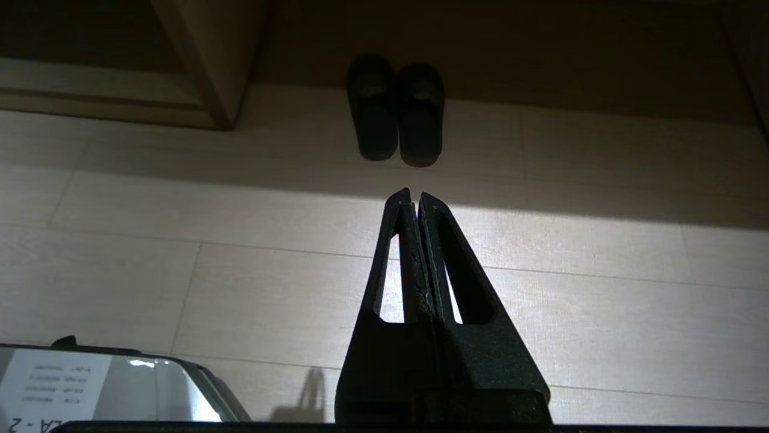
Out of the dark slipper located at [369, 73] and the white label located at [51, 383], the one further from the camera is the dark slipper.
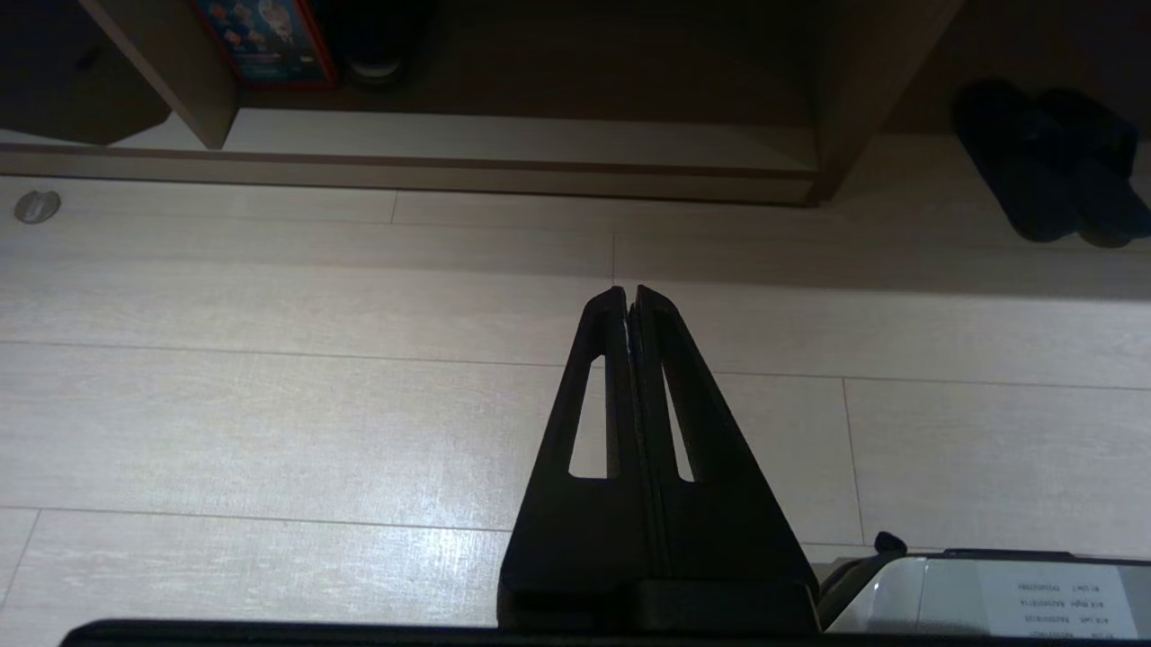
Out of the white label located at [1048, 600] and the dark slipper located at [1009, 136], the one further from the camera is the dark slipper.
